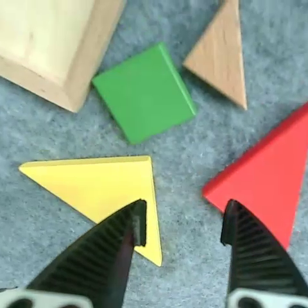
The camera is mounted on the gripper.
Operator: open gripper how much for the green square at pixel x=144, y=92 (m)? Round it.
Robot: 0.04 m
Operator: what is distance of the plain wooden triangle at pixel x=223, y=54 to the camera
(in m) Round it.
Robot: 0.12 m
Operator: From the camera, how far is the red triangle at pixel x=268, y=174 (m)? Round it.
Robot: 0.14 m
